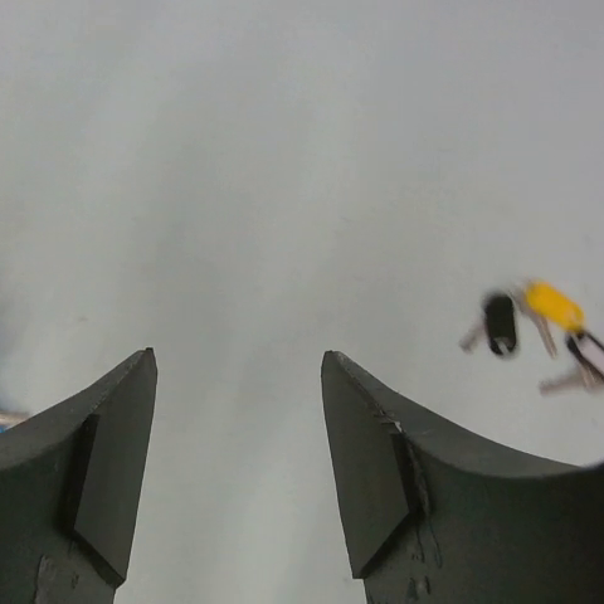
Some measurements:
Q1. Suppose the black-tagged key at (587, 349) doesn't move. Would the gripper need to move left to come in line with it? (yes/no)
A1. No.

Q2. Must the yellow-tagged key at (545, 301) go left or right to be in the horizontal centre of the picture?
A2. Left.

